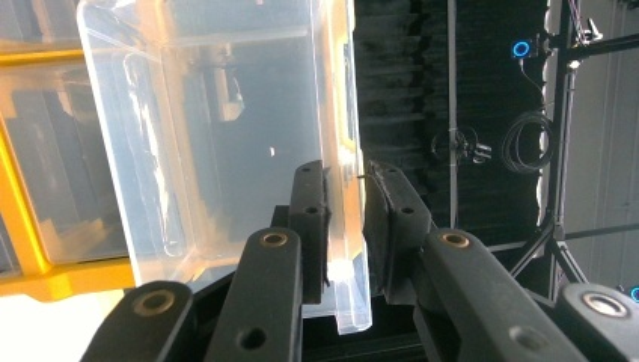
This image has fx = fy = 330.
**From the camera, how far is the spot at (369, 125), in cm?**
210

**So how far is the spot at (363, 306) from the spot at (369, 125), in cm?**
204

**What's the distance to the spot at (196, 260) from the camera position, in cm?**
19

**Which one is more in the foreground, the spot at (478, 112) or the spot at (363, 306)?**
spot at (363, 306)

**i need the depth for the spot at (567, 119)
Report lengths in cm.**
124

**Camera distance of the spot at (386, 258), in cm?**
8

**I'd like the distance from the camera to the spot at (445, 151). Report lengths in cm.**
214

